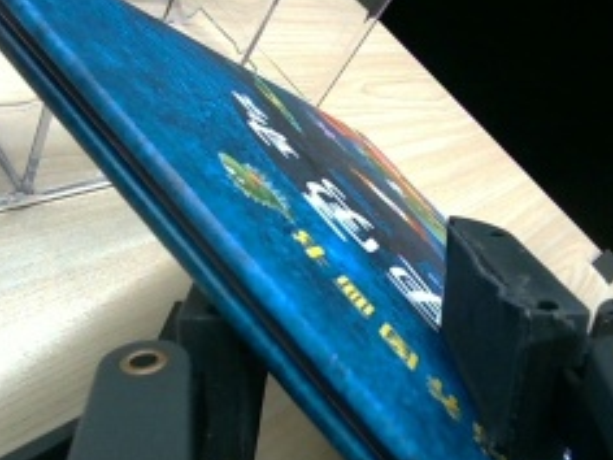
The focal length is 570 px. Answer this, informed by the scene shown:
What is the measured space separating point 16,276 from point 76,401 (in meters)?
0.047

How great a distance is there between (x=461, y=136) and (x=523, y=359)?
0.411 m

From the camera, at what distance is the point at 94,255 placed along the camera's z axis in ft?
0.678

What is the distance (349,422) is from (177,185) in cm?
3.6

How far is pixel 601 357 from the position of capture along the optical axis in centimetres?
7.0

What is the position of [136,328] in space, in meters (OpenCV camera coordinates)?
(-0.059, 0.034, 0.197)

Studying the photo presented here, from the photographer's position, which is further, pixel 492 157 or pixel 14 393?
pixel 492 157

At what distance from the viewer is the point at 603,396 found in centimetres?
6.6

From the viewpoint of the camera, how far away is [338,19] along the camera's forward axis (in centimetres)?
28.4

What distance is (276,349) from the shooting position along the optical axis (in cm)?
6.8

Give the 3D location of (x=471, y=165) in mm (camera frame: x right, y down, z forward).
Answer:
(129, -51, 438)

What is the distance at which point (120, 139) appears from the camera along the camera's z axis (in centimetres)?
7.4

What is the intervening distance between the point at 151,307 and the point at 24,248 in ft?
0.157

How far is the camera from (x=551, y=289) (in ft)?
0.261

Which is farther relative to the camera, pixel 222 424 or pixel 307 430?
pixel 307 430

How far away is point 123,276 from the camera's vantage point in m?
0.208

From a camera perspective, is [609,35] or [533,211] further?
[609,35]
